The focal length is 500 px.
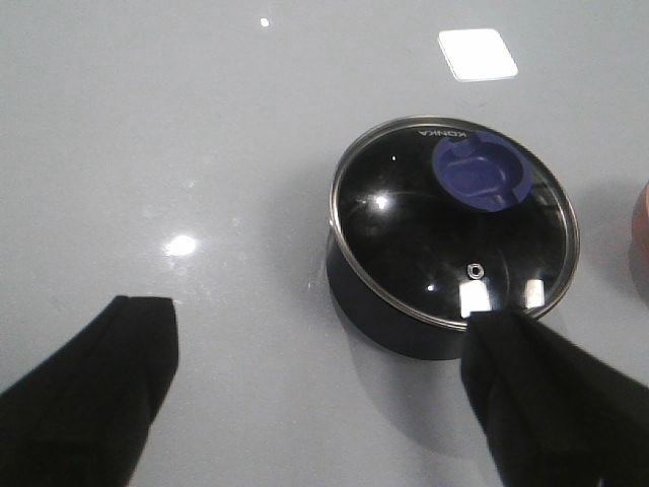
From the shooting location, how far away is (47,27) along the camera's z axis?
1.678 feet

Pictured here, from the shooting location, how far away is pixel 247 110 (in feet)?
1.596

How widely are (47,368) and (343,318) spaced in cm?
31.1

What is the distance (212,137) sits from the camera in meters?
0.464

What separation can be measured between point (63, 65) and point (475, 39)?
0.442 m

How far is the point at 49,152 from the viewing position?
433 millimetres

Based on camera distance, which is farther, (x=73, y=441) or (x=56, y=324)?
(x=56, y=324)

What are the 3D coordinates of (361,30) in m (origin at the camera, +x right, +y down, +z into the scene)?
(0.041, -0.217, 0.567)

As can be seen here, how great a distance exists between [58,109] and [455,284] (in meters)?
0.384

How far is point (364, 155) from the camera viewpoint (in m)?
0.359

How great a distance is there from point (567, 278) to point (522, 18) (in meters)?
0.419

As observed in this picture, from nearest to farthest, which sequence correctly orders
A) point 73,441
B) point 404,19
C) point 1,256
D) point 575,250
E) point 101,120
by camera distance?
point 73,441 < point 575,250 < point 1,256 < point 101,120 < point 404,19

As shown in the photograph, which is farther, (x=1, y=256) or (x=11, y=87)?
(x=11, y=87)

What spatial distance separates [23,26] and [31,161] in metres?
0.176

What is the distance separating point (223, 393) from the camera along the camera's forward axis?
34.9cm

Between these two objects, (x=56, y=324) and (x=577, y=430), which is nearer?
(x=577, y=430)

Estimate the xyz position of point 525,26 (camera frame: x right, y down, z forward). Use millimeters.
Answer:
(243, -237, 611)

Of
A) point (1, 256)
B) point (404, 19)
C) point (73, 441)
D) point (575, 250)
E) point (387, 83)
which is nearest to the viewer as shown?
point (73, 441)

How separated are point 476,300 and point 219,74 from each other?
34.4cm

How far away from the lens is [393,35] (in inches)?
22.44

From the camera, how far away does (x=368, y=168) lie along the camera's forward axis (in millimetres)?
352

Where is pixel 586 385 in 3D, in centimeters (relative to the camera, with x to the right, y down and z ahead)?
(4.4, 2.7, 8.5)

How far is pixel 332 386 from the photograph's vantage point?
0.361m
